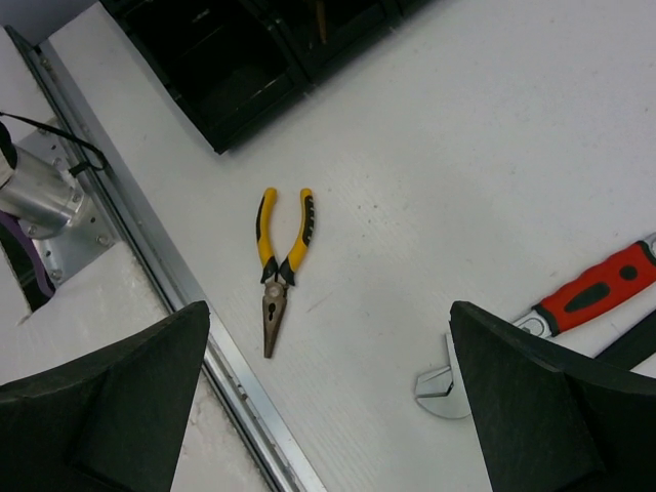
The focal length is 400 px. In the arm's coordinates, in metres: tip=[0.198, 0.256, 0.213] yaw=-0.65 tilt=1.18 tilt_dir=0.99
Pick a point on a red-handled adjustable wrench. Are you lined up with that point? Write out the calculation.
Red-handled adjustable wrench: at (627, 272)
Spot straight below the gripper: (372, 355)
Gap right in the picture ≈ 0.211 m
Gap up in the picture ≈ 0.058 m
Picture right, in the arm's axes = (cos(yaw), sin(yaw)) = (cos(-0.65), sin(-0.65)) = (0.796, -0.605)
Picture up, in the arm's axes = (-sin(yaw), cos(yaw)) = (0.605, 0.796)
Move = gap right × picture right + gap up × picture up = 0.211 × (0.796, -0.605) + 0.058 × (0.605, 0.796) = (0.203, -0.081) m
New position = tip + move = (0.198, 0.256) + (0.203, -0.081) = (0.401, 0.175) m
Length of the move = √(0.203² + (-0.081)²) = 0.219 m
Lined up (within 0.02 m)? 0.219 ≥ 0.02, so no
